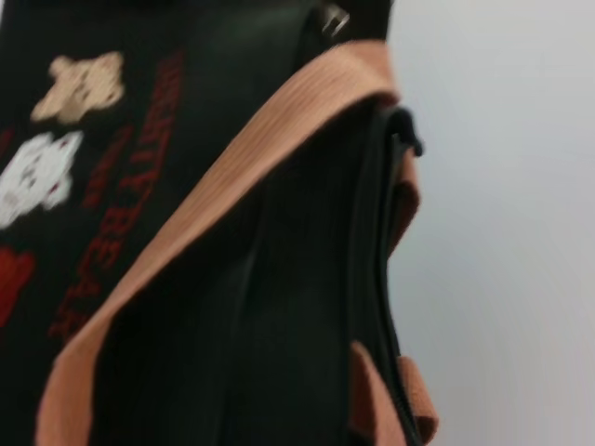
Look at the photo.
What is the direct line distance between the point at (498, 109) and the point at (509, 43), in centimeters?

7.6 cm

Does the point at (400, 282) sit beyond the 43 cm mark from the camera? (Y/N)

Y

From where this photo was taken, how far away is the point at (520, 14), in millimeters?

603 mm

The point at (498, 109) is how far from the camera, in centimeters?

58.3 cm

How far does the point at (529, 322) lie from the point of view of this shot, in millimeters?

514 mm

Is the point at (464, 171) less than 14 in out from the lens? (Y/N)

N

